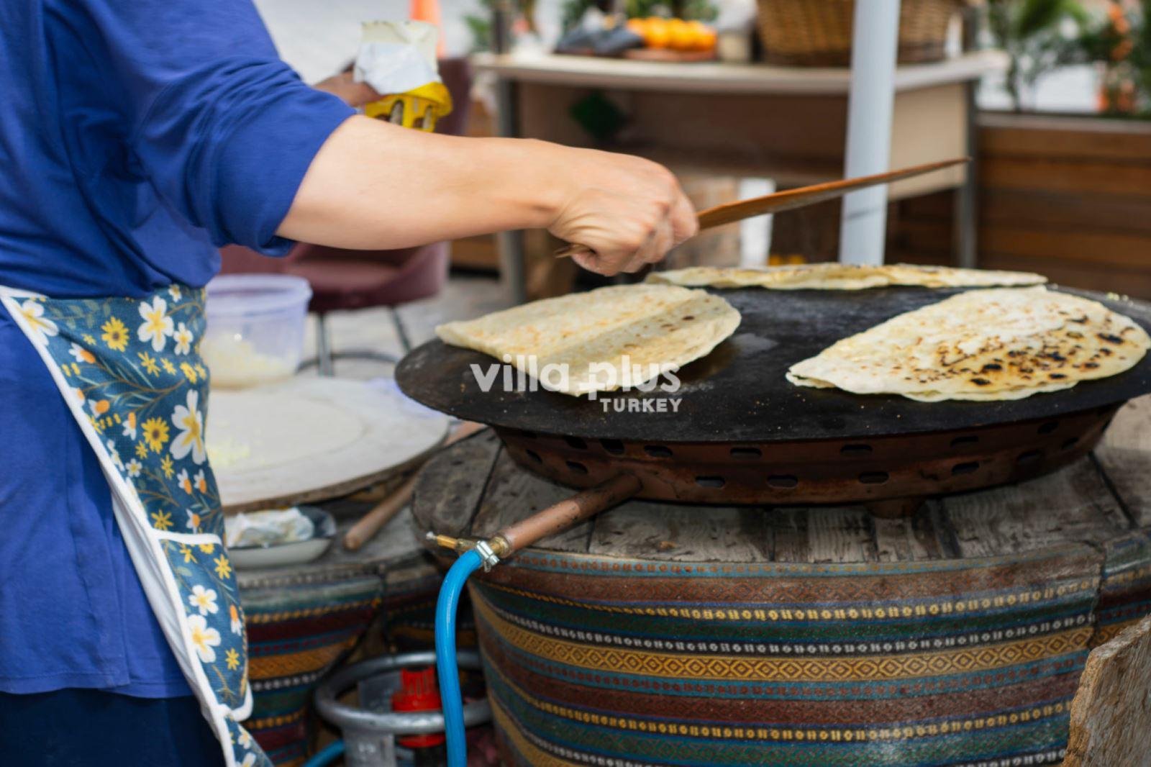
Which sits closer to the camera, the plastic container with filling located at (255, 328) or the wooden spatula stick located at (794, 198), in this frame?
the wooden spatula stick
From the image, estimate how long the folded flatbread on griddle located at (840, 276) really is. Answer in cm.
approximately 40.4 cm
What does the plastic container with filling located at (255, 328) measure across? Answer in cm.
approximately 15.2 cm
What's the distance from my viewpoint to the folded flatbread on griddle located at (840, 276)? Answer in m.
approximately 1.780 m
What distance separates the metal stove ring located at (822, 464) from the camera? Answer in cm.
approximately 145.6 cm
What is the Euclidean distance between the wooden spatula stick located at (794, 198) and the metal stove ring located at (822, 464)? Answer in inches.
approximately 8.9 in
